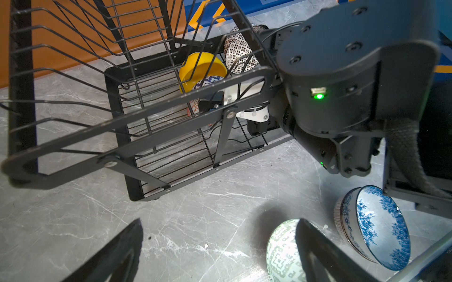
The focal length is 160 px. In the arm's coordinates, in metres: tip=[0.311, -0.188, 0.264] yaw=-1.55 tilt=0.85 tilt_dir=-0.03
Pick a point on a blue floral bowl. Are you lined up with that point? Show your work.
Blue floral bowl: pixel (377, 224)
Going straight down, the gripper lands at: (212, 213)
Gap right in the picture ≈ 0.315 m
Gap up in the picture ≈ -0.022 m
Picture right, in the arm's axes = (cos(yaw), sin(yaw)) = (cos(-1.55), sin(-1.55)) = (0.021, -1.000)
Picture up, in the arm's axes = (-sin(yaw), cos(yaw)) = (1.000, 0.021)
Move = gap right · picture right + gap up · picture up = 0.315 · (0.021, -1.000) + (-0.022) · (1.000, 0.021) = (-0.015, -0.315) m
New position = tip + move = (0.311, -0.188) + (-0.015, -0.315) = (0.296, -0.503) m
Length of the move = √((-0.015)² + (-0.315)²) = 0.315 m
Lined up (within 0.02 m)? 0.315 ≥ 0.02, so no
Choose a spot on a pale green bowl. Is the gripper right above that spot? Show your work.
Pale green bowl: pixel (281, 251)
Going straight down, the gripper lands at: (212, 213)
Gap right in the picture ≈ 0.135 m
Gap up in the picture ≈ -0.066 m
Picture right, in the arm's axes = (cos(yaw), sin(yaw)) = (cos(-1.55), sin(-1.55)) = (0.021, -1.000)
Picture up, in the arm's axes = (-sin(yaw), cos(yaw)) = (1.000, 0.021)
Move = gap right · picture right + gap up · picture up = 0.135 · (0.021, -1.000) + (-0.066) · (1.000, 0.021) = (-0.063, -0.136) m
New position = tip + move = (0.311, -0.188) + (-0.063, -0.136) = (0.248, -0.324) m
Length of the move = √((-0.063)² + (-0.136)²) = 0.150 m
Lined up (within 0.02 m)? 0.150 ≥ 0.02, so no
